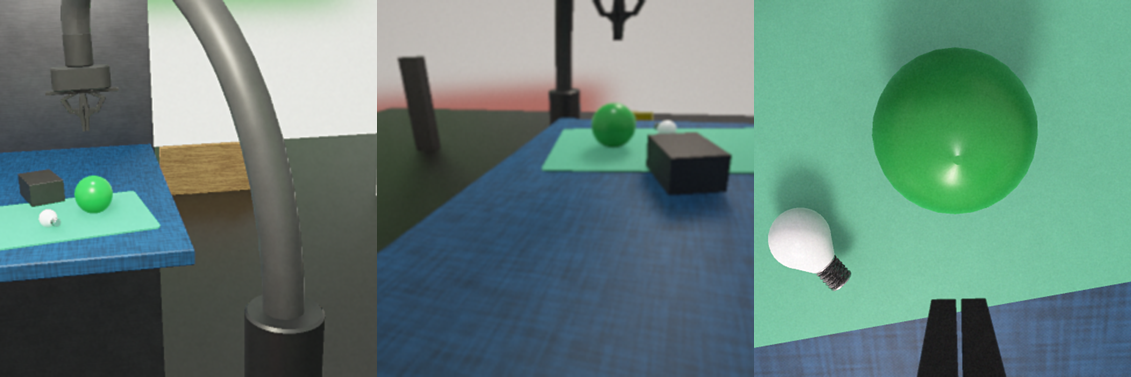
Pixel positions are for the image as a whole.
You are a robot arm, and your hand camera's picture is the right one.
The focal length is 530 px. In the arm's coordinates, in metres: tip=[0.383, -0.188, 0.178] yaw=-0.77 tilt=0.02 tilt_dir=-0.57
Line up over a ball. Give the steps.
Ball: pixel (954, 130)
Going straight down, the gripper lands at: (949, 180)
Gap right in the image ≈ 0.002 m
Gap up in the image ≈ 0.019 m
Image right, in the arm's axes = (cos(yaw), sin(yaw)) = (cos(-0.77), sin(-0.77)) = (0.718, -0.696)
Image up, in the arm's axes = (-sin(yaw), cos(yaw)) = (0.696, 0.718)
Move = gap right × image right + gap up × image up = 0.002 × (0.718, -0.696) + 0.019 × (0.696, 0.718) = (0.015, 0.012) m
Target = tip + move = (0.383, -0.188) + (0.015, 0.012) = (0.398, -0.176) m
Distance to move = √(0.015² + 0.012²) = 0.019 m
Already lined up (within 0.02 m)? 0.019 < 0.02, so yes
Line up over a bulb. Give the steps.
Bulb: pixel (806, 246)
Going straight down, the gripper lands at: (949, 180)
Gap right in the image ≈ -0.066 m
Gap up in the image ≈ -0.046 m
Image right, in the arm's axes = (cos(yaw), sin(yaw)) = (cos(-0.77), sin(-0.77)) = (0.718, -0.696)
Image up, in the arm's axes = (-sin(yaw), cos(yaw)) = (0.696, 0.718)
Move = gap right × image right + gap up × image up = -0.066 × (0.718, -0.696) + (-0.046) × (0.696, 0.718) = (-0.079, 0.013) m
Target = tip + move = (0.383, -0.188) + (-0.079, 0.013) = (0.304, -0.175) m
Distance to move = √((-0.079)² + 0.013²) = 0.080 m
Already lined up (within 0.02 m)? 0.080 ≥ 0.02, so no
